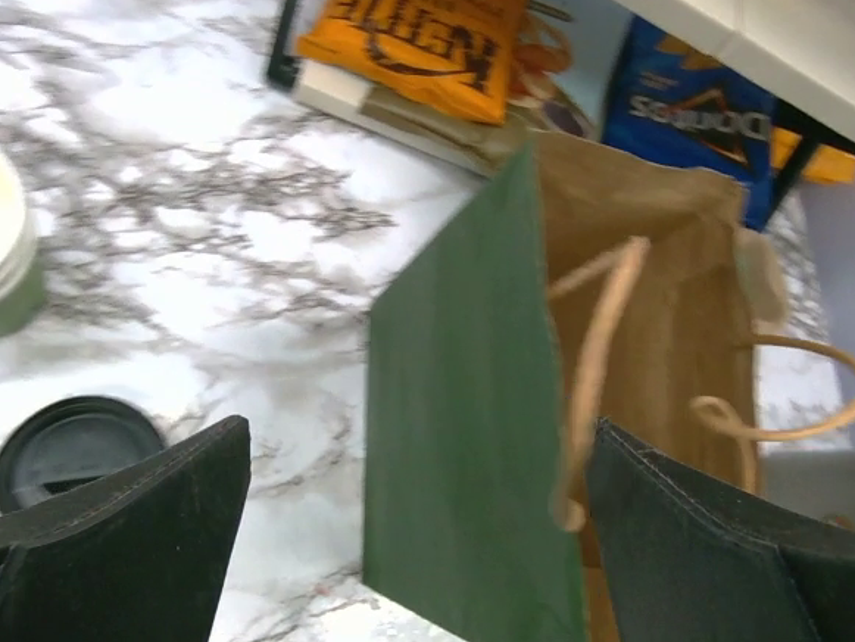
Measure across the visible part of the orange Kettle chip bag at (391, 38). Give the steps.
Actual span ≈ 16.0 cm
Edges: (316, 24), (511, 62)
Apparent span = √((511 − 316)² + (62 − 24)²) = 199 px
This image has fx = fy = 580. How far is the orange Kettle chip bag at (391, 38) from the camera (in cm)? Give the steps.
Distance from the camera = focal length × actual span / apparent span = 580 × 16.0 / 199 = 46.6 cm
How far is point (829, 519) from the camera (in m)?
0.526
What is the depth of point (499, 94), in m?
0.469
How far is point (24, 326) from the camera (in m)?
0.353
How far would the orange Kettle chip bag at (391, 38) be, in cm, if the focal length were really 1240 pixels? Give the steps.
Distance from the camera = focal length × actual span / apparent span = 1240 × 16.0 / 199 = 99.7 cm
